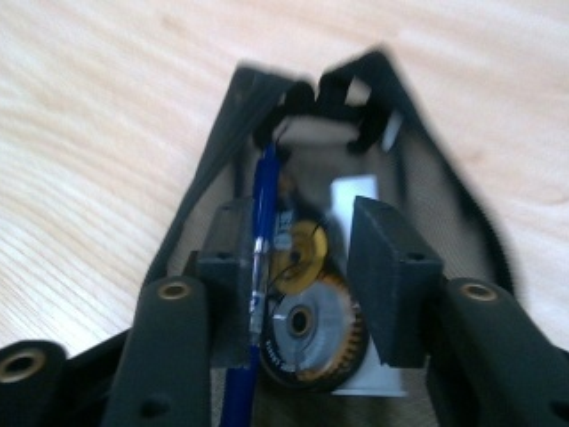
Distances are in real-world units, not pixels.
**Question:** Distance between the spot at pixel column 429, row 73 and the spot at pixel column 438, row 104 please
**Answer:** about 2.2cm

**Question:** In the actual world, the spot at pixel column 306, row 225 is how far from the spot at pixel column 48, row 242?
**Answer:** about 13.4cm

**Question:** Is the spot at pixel column 100, row 201 less than 33cm from the camera? (Y/N)
**Answer:** Y

**Question:** depth from camera for the spot at pixel column 80, row 168
**Answer:** about 21.2cm

**Question:** Compared with the spot at pixel column 48, row 242, is the spot at pixel column 120, row 64 farther from the camera? (Y/N)
**Answer:** Y

